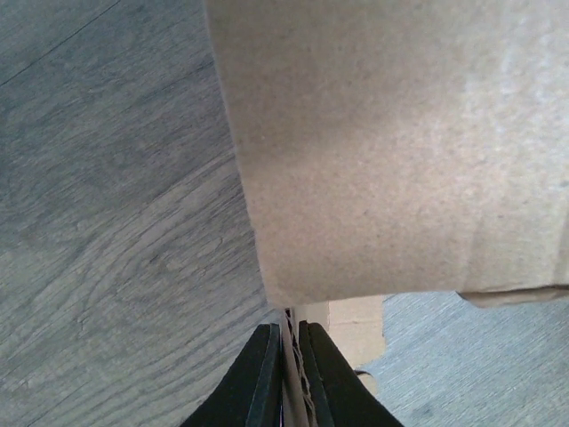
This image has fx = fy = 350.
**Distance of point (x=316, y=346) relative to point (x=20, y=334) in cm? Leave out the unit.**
28.9

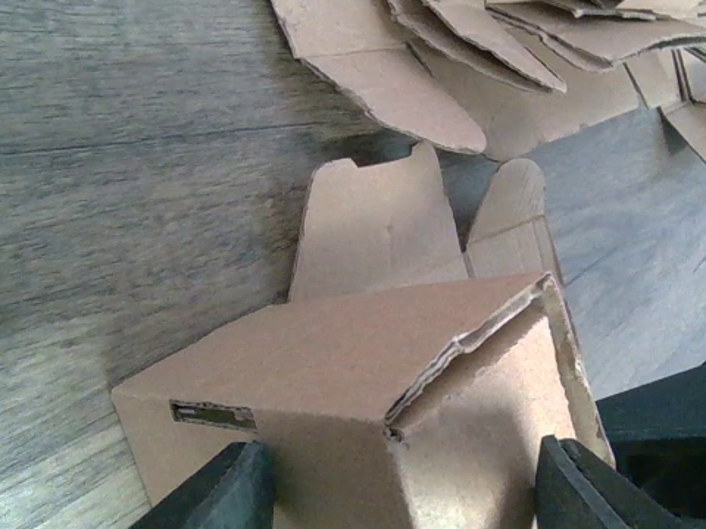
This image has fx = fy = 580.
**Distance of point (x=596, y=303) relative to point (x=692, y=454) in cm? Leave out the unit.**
16.9

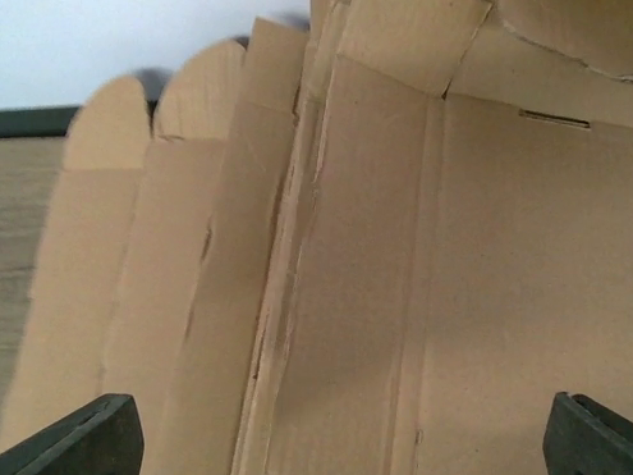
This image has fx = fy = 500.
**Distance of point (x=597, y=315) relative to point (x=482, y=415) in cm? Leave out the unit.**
5.4

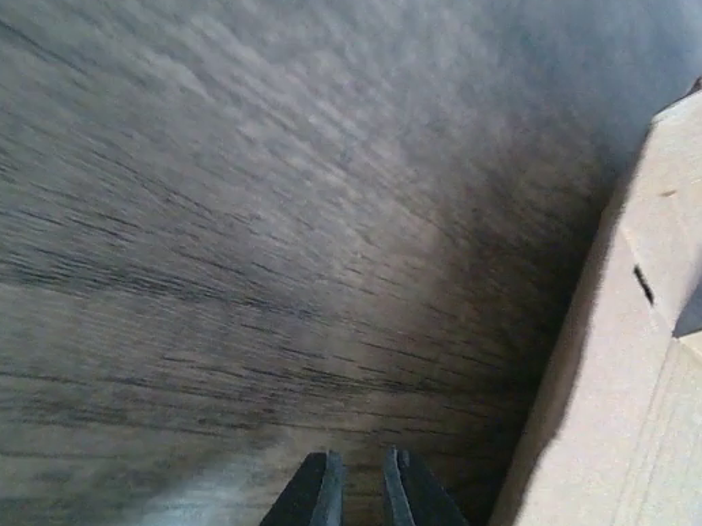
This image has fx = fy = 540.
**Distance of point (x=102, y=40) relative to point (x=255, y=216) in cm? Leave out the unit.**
3.6

